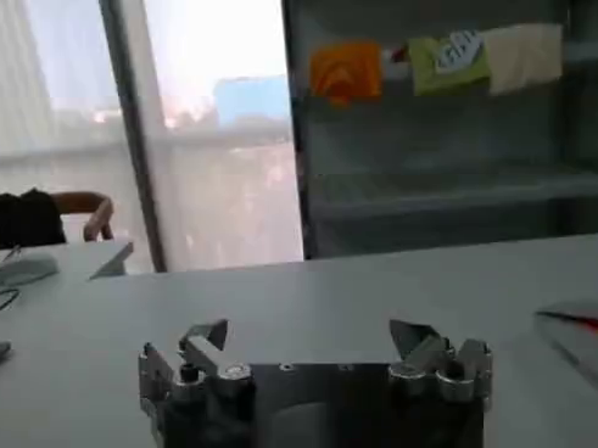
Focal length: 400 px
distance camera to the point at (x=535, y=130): 57.7 in
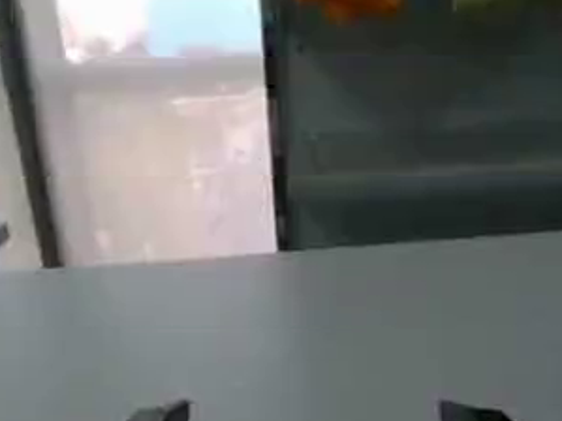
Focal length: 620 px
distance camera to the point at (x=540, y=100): 59.0 in
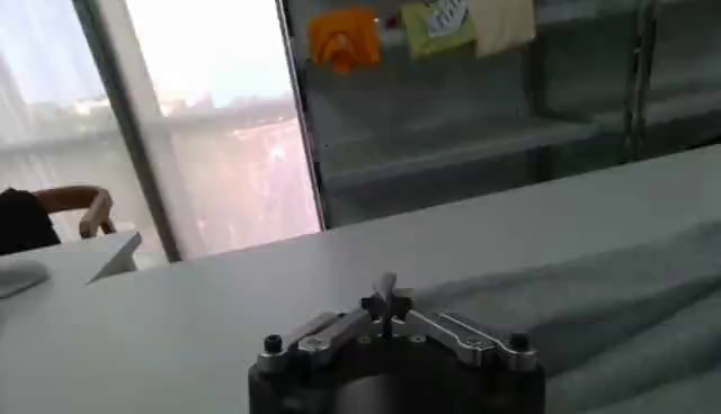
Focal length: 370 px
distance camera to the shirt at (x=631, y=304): 11.7 in
